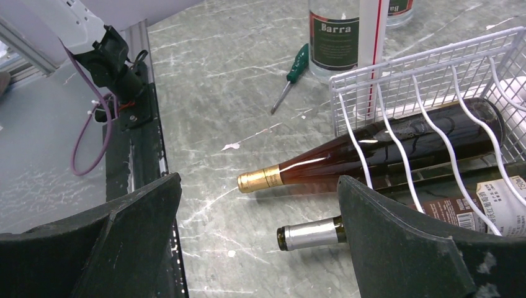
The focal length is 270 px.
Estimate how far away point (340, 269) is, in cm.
33.2
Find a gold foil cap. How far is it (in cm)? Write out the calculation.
Position in the image: (256, 180)
Opposite edges: (238, 185), (280, 174)
Size in the image = sqrt((280 - 238)^2 + (185 - 174)^2) = 43 px
Real size ≈ 6.1 cm
Distance = focal length * real size / size in the image = 270 * 6.1 / 43 = 38.3 cm
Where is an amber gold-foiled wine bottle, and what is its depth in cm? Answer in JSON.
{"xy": [331, 161], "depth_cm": 34.4}
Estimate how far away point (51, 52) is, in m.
0.740
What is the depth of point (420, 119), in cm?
31.4
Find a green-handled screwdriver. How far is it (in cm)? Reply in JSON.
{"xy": [300, 64], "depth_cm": 49.9}
